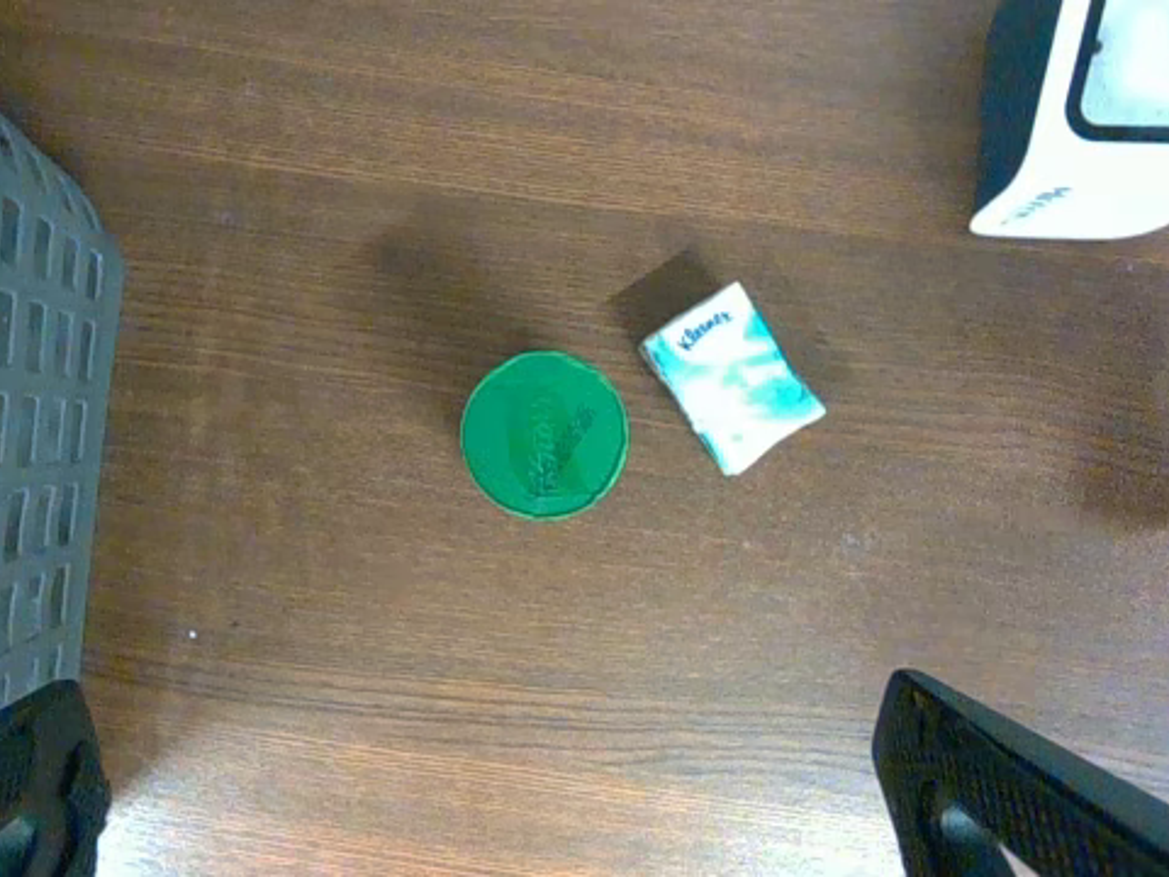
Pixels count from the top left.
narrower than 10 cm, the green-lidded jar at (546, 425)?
Yep.
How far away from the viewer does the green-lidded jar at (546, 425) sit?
I'd say 31.0 cm.
